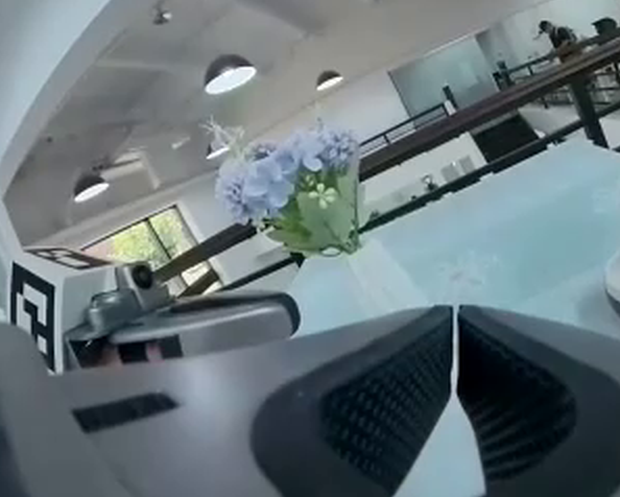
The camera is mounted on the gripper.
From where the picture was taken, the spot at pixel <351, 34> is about 449.2cm away.
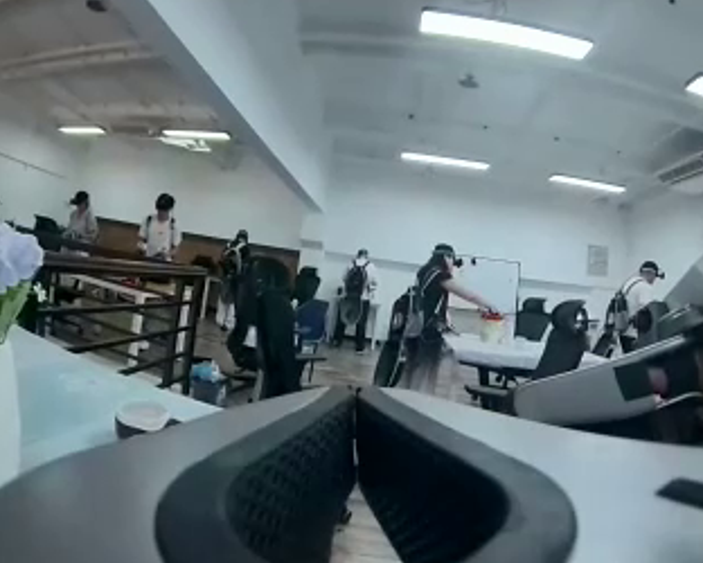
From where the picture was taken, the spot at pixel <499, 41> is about 187.7cm away.
